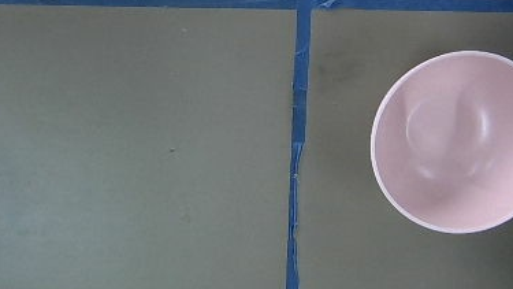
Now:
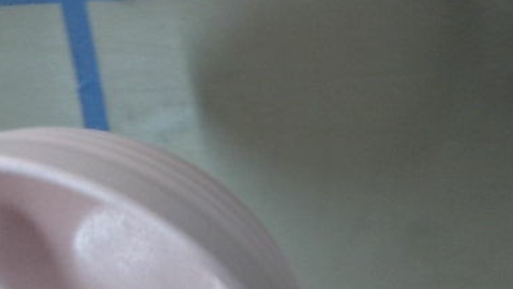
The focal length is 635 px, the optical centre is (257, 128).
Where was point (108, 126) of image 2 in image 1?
[309, 75]
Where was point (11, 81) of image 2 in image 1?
[257, 49]
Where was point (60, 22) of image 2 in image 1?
[294, 20]
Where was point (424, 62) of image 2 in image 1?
[471, 47]
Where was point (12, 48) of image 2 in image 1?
[263, 31]
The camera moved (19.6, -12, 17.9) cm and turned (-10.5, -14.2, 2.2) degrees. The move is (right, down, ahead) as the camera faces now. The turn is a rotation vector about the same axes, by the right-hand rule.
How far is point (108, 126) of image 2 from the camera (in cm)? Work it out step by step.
Same point in image 1: (309, 75)
Lens distortion: small
Without the rotation = (309, 75) rotated by (10.5, 14.2, -2.2) degrees = (475, -58)
Shift in x = 475 - 108 = 367 px
Pixels from centre = 475 - 257 = 218 px
Depth = (focal length * move right - pixels from centre * move ahead) / shift = (635 * 19.6 - 218 * 17.9) / 367 = (12446 - 3902.2) / 367 = 8543.8 / 367 = 23.3 cm
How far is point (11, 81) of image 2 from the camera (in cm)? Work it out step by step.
Same point in image 1: (257, 49)
Lens distortion: small
Without the rotation = (257, 49) rotated by (10.5, 14.2, -2.2) degrees = (416, -82)
Shift in x = 416 - 11 = 405 px
Pixels from centre = 416 - 257 = 159 px
Depth = (focal length * move right - pixels from centre * move ahead) / shift = (635 * 19.6 - 159 * 17.9) / 405 = (12446 - 2846.1) / 405 = 9599.9 / 405 = 23.7 cm
